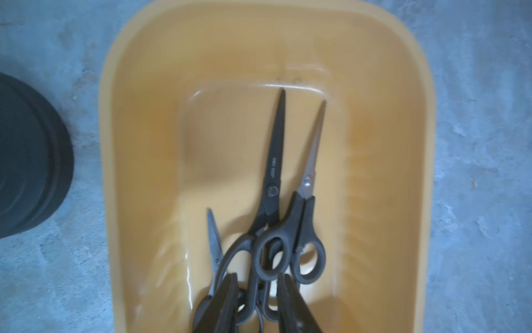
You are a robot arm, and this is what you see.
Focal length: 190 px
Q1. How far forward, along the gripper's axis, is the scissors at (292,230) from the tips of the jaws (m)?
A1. 0.046

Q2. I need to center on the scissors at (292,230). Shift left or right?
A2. right

